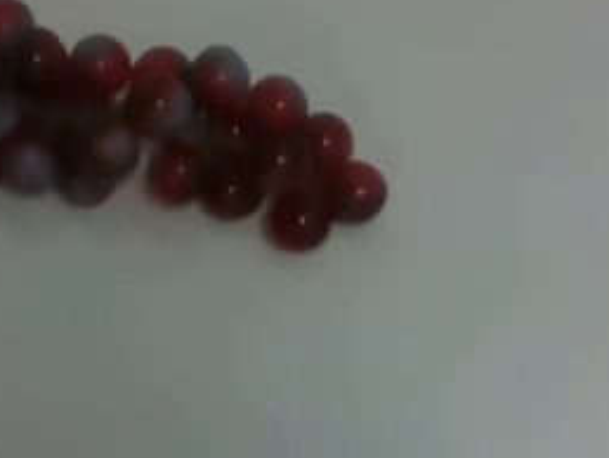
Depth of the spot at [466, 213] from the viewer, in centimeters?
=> 42.4 cm
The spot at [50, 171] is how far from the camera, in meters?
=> 0.414 m
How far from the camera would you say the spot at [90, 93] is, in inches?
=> 16.4 in
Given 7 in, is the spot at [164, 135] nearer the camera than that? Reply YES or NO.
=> NO
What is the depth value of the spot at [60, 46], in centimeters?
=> 42.7 cm
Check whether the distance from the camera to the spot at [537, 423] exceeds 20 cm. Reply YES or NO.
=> YES
